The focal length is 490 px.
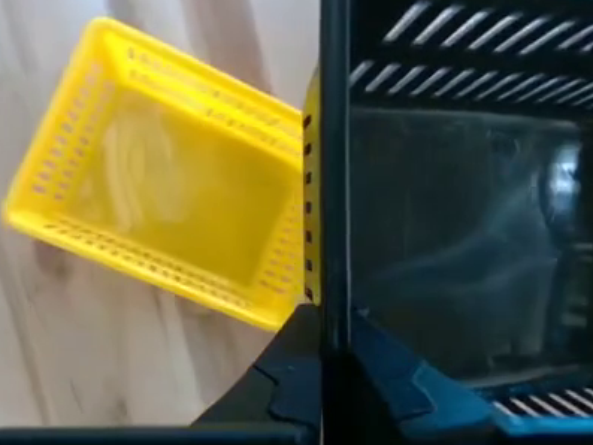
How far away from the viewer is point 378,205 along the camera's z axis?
18.8cm

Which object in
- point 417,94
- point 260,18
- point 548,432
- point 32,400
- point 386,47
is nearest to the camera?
point 548,432

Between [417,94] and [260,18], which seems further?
[260,18]

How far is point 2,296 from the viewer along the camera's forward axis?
0.900ft

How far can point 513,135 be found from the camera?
0.674 feet

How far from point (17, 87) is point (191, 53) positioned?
10.5 centimetres

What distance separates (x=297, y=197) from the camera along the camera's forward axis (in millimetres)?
320

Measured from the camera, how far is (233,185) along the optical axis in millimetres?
310

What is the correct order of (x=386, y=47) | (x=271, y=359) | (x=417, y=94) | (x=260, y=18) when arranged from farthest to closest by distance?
(x=260, y=18)
(x=417, y=94)
(x=386, y=47)
(x=271, y=359)

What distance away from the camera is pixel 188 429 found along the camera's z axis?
0.115 ft

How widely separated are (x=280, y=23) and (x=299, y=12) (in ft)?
0.051

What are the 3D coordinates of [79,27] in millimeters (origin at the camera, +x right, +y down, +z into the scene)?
(-130, -117, 289)

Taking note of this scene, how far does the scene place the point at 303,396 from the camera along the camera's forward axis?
6.5 centimetres

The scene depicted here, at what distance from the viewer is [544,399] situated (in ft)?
0.656

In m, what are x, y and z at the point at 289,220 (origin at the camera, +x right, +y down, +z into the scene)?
(-0.005, -0.001, 0.318)

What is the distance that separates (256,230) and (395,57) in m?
0.177

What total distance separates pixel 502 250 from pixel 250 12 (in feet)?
0.713

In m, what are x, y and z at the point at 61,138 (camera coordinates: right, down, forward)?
(-0.121, -0.044, 0.247)

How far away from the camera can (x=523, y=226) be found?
0.682 ft

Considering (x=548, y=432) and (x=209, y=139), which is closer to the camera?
(x=548, y=432)

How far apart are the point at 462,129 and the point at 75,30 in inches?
9.11

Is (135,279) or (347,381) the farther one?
(135,279)

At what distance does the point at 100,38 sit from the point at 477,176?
19.1 cm
